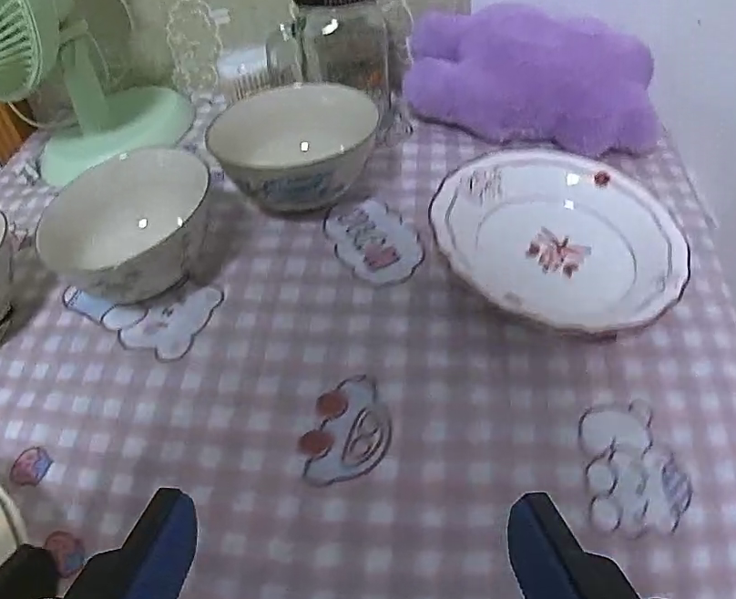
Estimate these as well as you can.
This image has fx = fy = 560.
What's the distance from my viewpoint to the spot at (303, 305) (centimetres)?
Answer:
36.0 cm
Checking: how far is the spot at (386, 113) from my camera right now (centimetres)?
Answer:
48.4 cm
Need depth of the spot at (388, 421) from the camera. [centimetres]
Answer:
30.0 cm
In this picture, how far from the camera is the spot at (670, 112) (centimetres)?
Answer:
51.3 cm
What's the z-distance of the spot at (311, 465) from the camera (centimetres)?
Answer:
28.5 cm
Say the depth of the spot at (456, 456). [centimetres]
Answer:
28.3 cm
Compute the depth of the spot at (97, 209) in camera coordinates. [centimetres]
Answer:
37.0 cm
